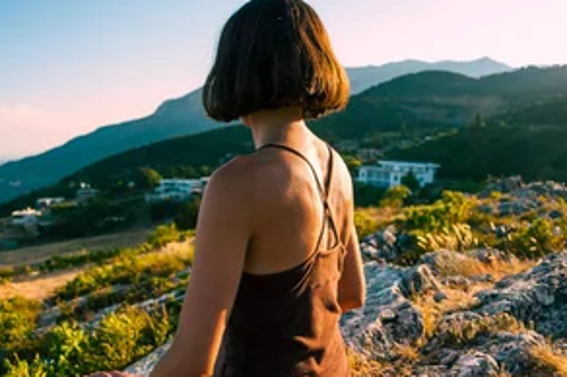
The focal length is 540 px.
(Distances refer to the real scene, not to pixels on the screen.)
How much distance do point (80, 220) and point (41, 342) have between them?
124 feet

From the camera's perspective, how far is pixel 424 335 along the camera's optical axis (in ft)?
15.7

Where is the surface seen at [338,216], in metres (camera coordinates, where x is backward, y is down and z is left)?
(-2.67, 0.15, -0.28)

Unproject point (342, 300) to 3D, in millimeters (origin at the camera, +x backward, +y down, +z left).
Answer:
(-3281, 694, -367)

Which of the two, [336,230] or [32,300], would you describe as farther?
[32,300]

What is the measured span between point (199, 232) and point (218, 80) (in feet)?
2.17

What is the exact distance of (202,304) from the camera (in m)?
2.18

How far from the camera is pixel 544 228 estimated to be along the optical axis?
27.2ft

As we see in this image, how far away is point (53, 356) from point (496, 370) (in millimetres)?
4444

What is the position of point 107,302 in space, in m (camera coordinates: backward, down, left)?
(-11.02, 2.33, 3.55)

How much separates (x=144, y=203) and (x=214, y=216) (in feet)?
152

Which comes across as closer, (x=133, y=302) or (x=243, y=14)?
(x=243, y=14)

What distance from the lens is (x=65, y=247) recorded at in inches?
1300

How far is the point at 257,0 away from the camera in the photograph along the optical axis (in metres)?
2.35

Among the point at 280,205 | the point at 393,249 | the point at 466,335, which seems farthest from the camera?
the point at 393,249

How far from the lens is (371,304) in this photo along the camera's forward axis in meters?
5.37

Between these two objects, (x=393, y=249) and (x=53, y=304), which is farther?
(x=53, y=304)

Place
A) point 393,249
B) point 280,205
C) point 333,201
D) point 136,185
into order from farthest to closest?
point 136,185, point 393,249, point 333,201, point 280,205

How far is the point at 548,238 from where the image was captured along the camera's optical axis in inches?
323

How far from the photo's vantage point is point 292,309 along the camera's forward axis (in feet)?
7.67

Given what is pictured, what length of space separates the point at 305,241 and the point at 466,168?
76464mm

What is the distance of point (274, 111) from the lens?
234 cm

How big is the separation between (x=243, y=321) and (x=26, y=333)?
812 centimetres
